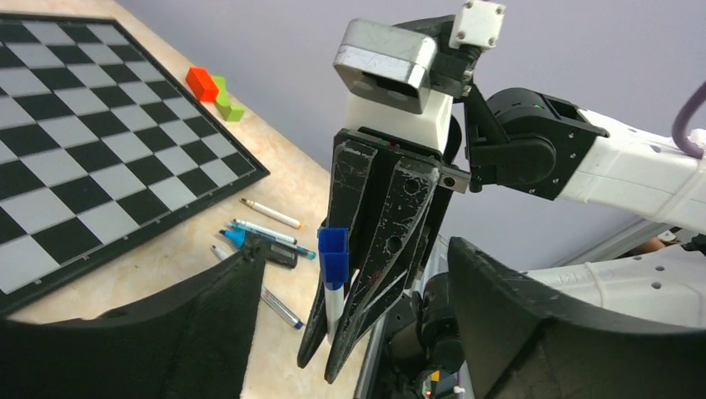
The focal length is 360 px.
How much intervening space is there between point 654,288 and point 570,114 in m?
0.179

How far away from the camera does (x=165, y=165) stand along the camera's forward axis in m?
0.403

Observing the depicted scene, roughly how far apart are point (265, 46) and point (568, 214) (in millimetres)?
610

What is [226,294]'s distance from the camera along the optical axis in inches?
3.98

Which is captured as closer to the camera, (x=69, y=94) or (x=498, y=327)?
(x=498, y=327)

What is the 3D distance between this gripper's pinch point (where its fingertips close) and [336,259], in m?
0.021

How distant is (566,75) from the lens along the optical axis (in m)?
0.531

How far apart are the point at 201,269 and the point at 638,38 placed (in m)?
0.633

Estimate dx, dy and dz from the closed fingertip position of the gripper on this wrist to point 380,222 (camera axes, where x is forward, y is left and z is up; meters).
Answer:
(0.043, -0.012, 0.007)

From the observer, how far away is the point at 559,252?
0.684m

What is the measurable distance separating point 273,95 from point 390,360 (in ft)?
1.581

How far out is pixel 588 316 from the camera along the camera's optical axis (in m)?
0.070

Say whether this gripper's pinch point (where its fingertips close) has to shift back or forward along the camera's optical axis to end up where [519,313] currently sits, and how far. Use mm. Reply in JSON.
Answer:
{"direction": "back", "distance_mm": 68}

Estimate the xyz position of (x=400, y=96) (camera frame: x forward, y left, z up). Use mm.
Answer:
(169, -20, 48)

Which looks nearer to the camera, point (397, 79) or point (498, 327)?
point (498, 327)

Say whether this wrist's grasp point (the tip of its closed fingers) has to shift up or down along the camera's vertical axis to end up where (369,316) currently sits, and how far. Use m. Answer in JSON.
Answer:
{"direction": "down", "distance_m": 0.050}

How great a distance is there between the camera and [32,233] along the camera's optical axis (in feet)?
0.932

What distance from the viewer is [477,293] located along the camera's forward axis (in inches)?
4.31

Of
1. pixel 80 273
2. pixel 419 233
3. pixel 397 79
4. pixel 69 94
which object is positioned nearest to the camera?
pixel 397 79

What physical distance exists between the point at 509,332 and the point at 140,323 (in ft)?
0.265

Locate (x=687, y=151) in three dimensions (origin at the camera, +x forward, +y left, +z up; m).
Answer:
(0.254, -0.235, 0.034)

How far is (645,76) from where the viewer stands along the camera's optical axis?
0.508 m

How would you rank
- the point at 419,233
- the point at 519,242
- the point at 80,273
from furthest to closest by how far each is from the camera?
1. the point at 519,242
2. the point at 80,273
3. the point at 419,233

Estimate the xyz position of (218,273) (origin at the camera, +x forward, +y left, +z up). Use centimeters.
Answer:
(10.3, 4.0, -2.1)

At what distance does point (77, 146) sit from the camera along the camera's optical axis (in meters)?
0.353

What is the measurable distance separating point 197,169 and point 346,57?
33.1 cm

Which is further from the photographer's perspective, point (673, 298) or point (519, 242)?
point (519, 242)
